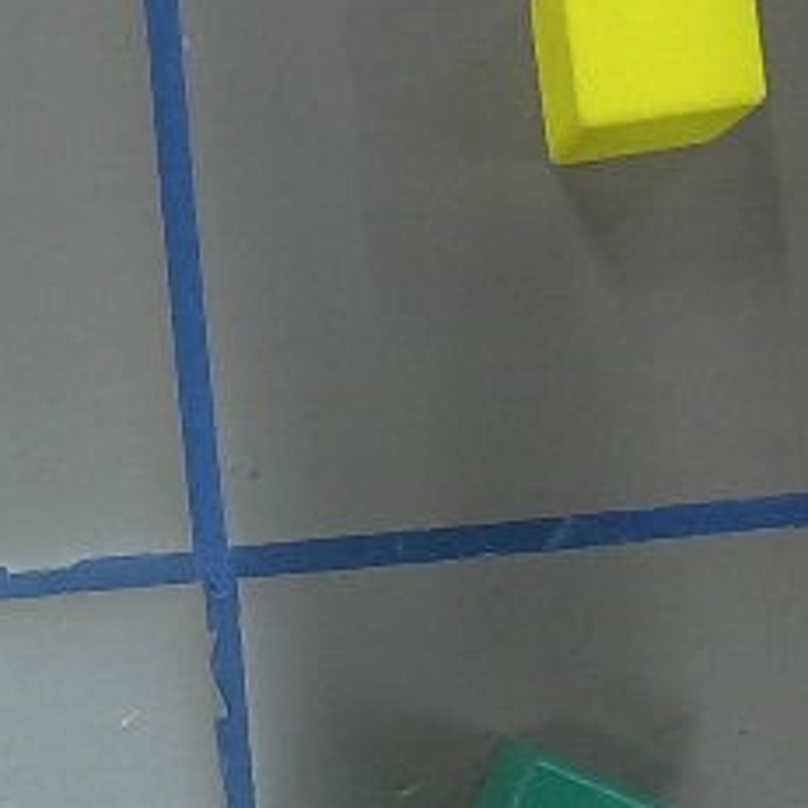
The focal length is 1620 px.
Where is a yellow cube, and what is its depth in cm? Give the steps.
Pixel: (645, 12)
Opposite edges: (536, 52), (758, 24)
Size in pixels = √((758 − 536)² + (52 − 24)²) = 224 px
Real size ≈ 6.0 cm
Distance from the camera = focal length × real size ÷ size in pixels = 1620 × 6.0 ÷ 224 = 43.4 cm
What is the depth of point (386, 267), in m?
0.48
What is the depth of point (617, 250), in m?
0.48
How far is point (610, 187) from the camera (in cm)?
47.7
